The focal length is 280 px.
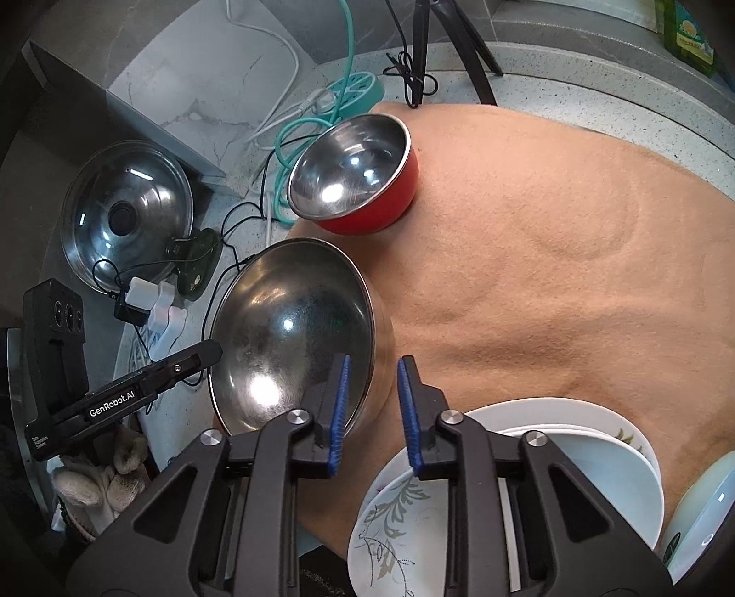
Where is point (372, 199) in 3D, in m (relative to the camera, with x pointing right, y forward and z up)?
(0.002, 0.176, 0.059)

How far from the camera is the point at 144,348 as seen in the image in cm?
40.3

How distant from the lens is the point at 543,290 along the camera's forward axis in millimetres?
158

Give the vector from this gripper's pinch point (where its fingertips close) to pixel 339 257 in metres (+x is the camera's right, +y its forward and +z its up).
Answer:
(-0.018, 0.028, 0.055)

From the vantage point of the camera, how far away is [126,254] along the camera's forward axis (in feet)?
1.293

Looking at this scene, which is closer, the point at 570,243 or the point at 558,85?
the point at 570,243

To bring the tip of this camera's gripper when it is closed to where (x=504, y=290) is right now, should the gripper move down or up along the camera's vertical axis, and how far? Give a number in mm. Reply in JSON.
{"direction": "up", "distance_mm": 37}

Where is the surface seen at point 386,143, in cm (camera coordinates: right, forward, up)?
(1.4, 21.5, 12.4)

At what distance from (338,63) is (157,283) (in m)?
0.544

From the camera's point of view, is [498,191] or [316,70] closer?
[498,191]

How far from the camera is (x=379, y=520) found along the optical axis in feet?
0.395

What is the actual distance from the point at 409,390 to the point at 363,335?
76 mm

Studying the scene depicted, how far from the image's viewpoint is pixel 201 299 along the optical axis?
1.322 feet

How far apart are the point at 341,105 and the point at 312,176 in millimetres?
194

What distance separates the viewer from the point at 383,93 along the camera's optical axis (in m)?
0.357

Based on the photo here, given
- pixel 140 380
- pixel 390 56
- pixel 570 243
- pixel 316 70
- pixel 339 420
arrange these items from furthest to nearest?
1. pixel 316 70
2. pixel 390 56
3. pixel 570 243
4. pixel 140 380
5. pixel 339 420

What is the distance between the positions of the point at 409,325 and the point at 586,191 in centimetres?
17.4

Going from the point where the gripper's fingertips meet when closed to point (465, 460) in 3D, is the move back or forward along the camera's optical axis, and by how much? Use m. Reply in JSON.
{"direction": "back", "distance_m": 0.069}

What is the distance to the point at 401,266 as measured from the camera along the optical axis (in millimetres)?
213

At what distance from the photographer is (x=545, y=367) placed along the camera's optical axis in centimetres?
14.5

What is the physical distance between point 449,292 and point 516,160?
5.01 inches

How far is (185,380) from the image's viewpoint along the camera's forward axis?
36.5 centimetres

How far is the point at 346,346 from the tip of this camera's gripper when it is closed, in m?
0.049

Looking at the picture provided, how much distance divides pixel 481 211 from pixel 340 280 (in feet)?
0.385

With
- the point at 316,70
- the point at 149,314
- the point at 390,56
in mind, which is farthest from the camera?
the point at 316,70

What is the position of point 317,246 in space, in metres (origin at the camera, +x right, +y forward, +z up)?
(-0.031, 0.168, 0.027)

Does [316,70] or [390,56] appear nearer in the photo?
[390,56]
